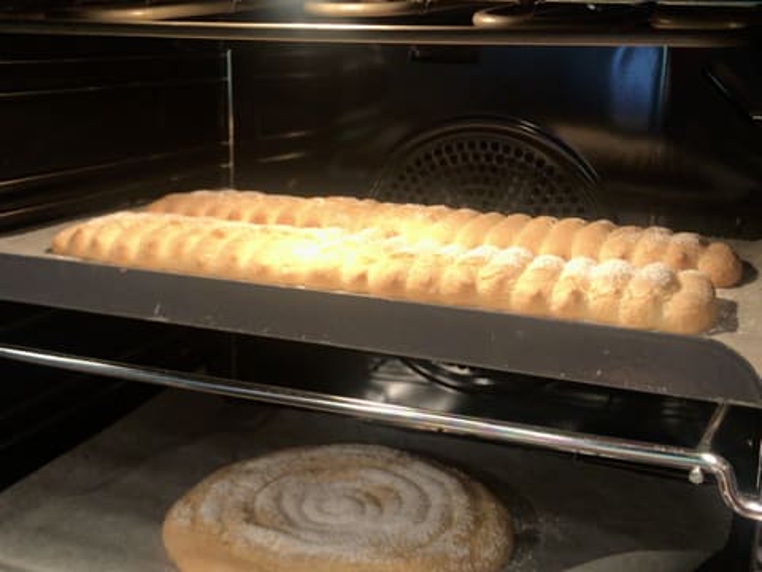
* **the oven fan cover at <491, 172> camera depth:** 104.0 cm
* **measured depth of the baked dough at <400, 270>:** 85.8 cm
* **camera range to pixel <254, 299>:** 85.3 cm
* **closer one (pixel <494, 196>, pixel <108, 296>):** pixel <108, 296>
* **distance camera to pixel <21, 331>:** 103.2 cm
